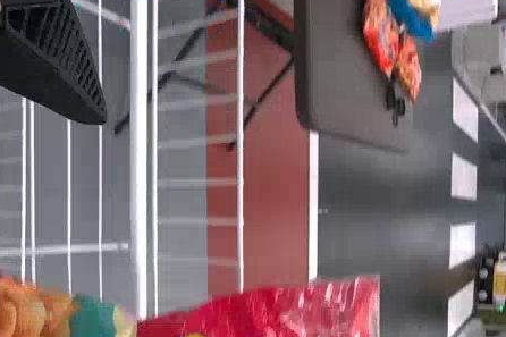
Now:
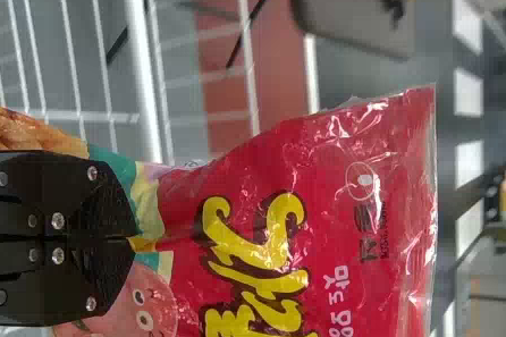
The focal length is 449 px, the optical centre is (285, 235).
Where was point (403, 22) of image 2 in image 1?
[403, 120]
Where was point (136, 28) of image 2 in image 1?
[136, 164]
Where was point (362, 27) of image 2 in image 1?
[363, 125]
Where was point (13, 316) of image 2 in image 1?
on the gripper
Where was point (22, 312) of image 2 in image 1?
on the gripper
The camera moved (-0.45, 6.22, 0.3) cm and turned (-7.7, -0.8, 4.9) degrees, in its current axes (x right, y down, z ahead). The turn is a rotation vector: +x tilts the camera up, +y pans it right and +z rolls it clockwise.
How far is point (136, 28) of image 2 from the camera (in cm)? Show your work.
Match in image 1: (136, 164)
Lens distortion: small
Corrected for the turn = (136, 164) rotated by (7.7, 0.8, -4.9) degrees = (130, 114)
Shift in y = 114 - 28 = 86 px
Pixels from centre = 114 - 235 = -121 px
Depth = (focal length × move down - pixels from centre × move ahead) / shift = (449 × 6.22 - (-121) × 0.3) / 86 = (2792.78 - (-36.3)) / 86 = 2829.08 / 86 = 32.9 cm
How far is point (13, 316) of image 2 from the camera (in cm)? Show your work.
Match in image 1: it moves with the camera, so can't triangulate
Depth ≈ 11.6 cm
